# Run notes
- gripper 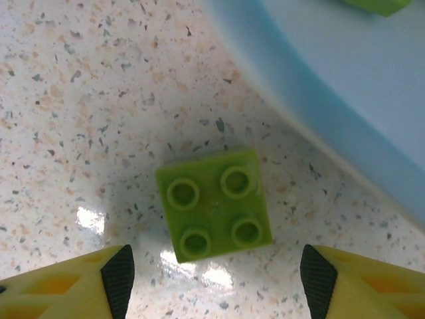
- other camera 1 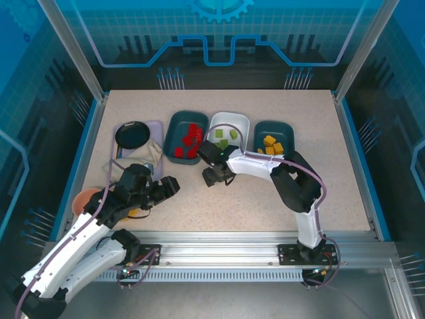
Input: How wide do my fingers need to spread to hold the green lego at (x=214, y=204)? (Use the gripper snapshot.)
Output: The width of the green lego at (x=214, y=204) is 3.1 centimetres.
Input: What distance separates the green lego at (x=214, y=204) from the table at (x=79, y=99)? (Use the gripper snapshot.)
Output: Measured in 3D, the distance from the green lego at (x=214, y=204) to the table at (x=79, y=99) is 6.1 centimetres.
